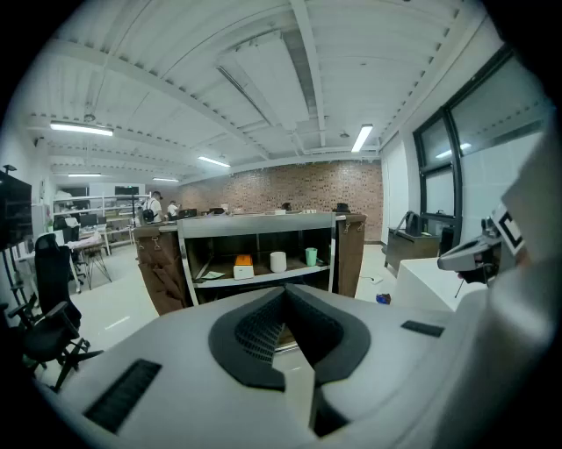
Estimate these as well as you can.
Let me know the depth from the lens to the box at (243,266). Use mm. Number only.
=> 591
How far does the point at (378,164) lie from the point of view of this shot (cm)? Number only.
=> 324.2
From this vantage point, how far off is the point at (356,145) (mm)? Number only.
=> 2498
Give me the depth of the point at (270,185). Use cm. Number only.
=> 408.7
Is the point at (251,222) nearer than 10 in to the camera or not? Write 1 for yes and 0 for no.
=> 0
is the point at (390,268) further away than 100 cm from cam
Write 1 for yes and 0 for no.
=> 1
